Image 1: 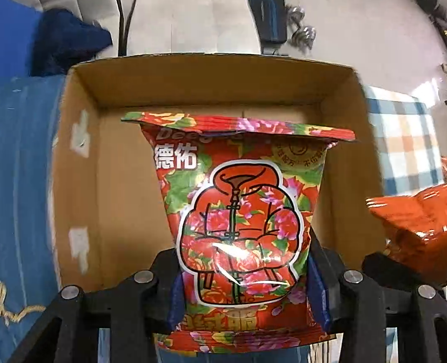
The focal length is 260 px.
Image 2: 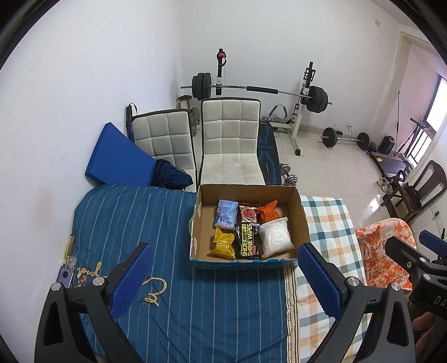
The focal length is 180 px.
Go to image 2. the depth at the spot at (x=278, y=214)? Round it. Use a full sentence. The depth of the spot at (x=278, y=214) is 63 centimeters.
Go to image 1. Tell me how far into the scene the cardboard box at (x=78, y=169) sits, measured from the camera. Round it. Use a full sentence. The camera sees the cardboard box at (x=78, y=169) at a depth of 26 centimeters.
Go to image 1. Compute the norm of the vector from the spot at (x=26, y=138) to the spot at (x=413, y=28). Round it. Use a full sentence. The 3D distance between the spot at (x=26, y=138) and the spot at (x=413, y=28) comes to 260 centimeters.
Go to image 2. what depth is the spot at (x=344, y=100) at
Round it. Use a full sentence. The estimated depth of the spot at (x=344, y=100) from the camera is 190 centimeters.
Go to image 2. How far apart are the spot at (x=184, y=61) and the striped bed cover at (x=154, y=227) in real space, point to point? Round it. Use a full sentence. In the real scene, the spot at (x=184, y=61) and the striped bed cover at (x=154, y=227) are separated by 199 centimeters, point to point.
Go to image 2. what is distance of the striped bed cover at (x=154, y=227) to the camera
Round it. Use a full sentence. The striped bed cover at (x=154, y=227) lies at roughly 58 centimeters from the camera.
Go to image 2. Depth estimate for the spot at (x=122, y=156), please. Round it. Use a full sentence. Judging by eye, the spot at (x=122, y=156) is 83 centimeters from the camera.
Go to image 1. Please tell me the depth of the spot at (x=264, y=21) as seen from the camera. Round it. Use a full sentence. Judging by eye, the spot at (x=264, y=21) is 111 centimeters from the camera.
